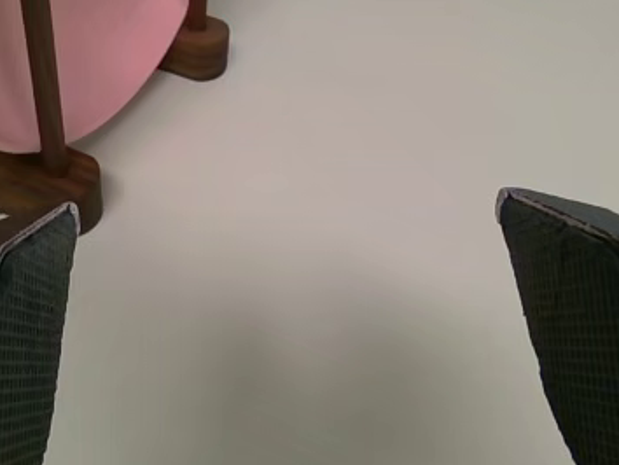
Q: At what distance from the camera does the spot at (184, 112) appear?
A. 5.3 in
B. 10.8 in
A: B
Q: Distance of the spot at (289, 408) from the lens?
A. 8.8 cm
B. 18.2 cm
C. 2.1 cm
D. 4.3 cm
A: B
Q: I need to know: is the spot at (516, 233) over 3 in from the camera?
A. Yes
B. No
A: A
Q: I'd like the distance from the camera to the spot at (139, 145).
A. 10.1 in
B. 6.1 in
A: A
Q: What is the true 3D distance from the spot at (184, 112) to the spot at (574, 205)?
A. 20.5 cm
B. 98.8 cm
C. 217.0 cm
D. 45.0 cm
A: A
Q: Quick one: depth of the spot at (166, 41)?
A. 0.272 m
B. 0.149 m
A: A
